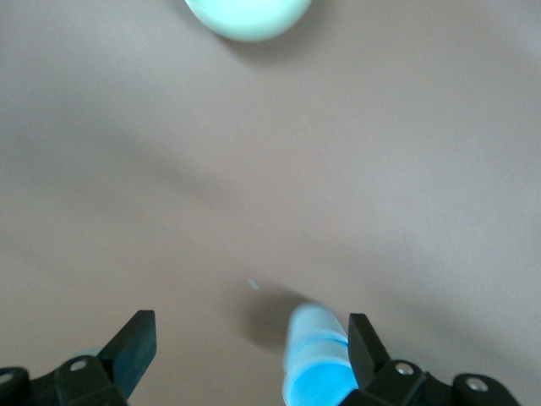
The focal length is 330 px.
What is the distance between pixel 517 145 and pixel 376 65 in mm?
186

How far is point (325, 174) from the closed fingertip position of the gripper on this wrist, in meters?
0.246

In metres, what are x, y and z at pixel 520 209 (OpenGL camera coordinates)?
(0.290, -0.003, -0.381)

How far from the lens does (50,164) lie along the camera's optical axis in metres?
0.381

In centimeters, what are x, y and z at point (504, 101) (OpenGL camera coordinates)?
(25.7, 11.7, -36.0)

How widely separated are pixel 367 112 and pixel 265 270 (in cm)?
21.8

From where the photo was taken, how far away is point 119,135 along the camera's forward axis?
0.374 metres

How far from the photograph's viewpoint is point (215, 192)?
0.383m

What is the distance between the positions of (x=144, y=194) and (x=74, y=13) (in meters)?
0.207

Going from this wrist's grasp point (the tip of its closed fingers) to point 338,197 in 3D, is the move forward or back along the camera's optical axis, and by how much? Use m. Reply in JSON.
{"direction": "forward", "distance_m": 0.218}

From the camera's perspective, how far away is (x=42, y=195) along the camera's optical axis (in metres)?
0.387

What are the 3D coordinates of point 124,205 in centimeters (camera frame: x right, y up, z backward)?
(-17.6, 0.2, -38.8)

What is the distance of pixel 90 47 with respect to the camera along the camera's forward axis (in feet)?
1.174

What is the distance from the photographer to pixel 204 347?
1.371 feet

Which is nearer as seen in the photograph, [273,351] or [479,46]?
[479,46]

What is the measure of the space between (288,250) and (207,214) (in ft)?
0.347

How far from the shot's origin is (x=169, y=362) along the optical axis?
0.423 metres

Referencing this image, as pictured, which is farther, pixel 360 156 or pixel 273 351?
pixel 273 351

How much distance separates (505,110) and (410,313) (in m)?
0.259

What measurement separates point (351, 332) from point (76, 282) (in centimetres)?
38.5

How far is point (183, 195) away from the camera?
385mm

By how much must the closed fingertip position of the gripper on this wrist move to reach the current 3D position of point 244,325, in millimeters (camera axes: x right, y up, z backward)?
(-25, -87, -247)

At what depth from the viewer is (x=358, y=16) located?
0.348 m

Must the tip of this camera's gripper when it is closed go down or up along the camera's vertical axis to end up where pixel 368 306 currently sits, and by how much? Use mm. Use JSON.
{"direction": "down", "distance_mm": 62}
